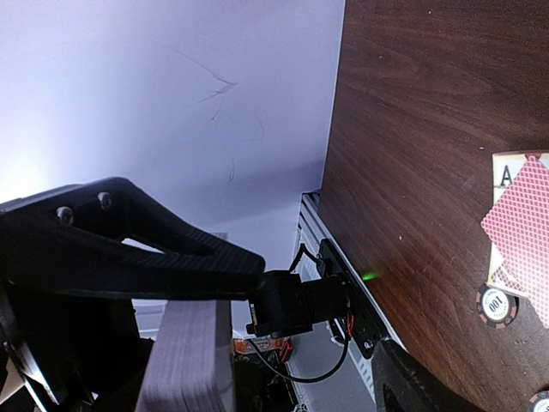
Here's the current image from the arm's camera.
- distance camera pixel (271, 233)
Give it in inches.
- Roughly 24 in.
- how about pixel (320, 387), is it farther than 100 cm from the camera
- No.
